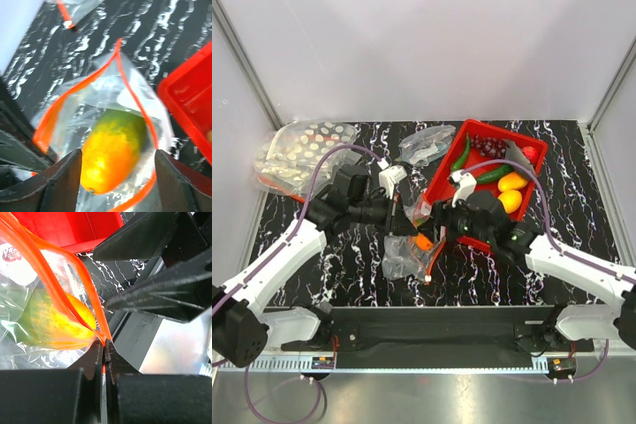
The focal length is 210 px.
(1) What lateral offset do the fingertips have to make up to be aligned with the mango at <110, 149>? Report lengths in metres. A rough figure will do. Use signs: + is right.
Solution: -0.01
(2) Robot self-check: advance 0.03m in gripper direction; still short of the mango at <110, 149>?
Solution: Yes
